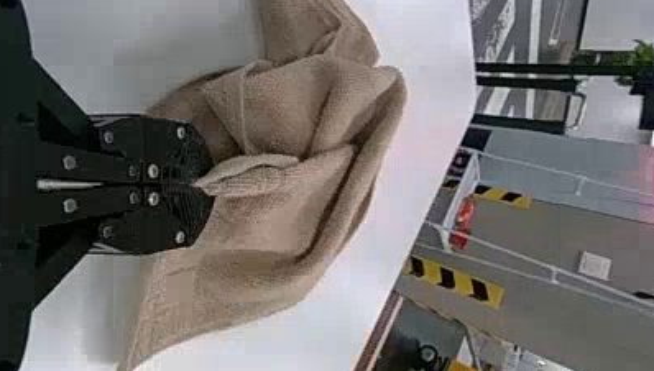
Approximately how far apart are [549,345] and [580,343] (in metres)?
0.280

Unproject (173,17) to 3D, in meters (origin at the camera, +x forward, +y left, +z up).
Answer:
(0.245, 0.106, 0.116)

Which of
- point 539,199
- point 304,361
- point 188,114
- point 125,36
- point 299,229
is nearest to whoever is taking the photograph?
point 125,36

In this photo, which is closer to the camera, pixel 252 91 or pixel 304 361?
pixel 252 91

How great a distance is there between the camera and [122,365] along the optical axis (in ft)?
0.755

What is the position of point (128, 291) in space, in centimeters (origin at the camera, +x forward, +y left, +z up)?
(24.6, 13.5, -7.2)

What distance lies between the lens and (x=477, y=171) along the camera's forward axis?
7.124ft

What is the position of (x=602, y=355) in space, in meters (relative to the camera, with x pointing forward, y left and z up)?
(1.772, -1.400, -0.866)

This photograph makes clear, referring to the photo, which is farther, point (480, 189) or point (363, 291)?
point (480, 189)

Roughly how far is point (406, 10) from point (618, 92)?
9.177 m

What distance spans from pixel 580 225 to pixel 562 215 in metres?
0.103

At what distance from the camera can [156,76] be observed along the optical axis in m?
0.244

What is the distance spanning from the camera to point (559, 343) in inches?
76.21

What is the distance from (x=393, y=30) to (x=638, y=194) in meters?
2.172

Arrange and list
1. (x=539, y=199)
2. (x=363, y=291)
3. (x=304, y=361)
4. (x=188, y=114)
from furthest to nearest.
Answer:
1. (x=539, y=199)
2. (x=363, y=291)
3. (x=304, y=361)
4. (x=188, y=114)

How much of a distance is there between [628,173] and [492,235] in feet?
2.823

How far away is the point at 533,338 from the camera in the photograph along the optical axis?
2079 millimetres

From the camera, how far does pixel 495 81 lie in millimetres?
2157

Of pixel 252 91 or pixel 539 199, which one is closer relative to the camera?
pixel 252 91

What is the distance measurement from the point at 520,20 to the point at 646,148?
275.0 cm

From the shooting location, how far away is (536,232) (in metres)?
2.023

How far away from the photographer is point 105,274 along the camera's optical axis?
0.231m

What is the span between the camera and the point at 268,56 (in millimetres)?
309
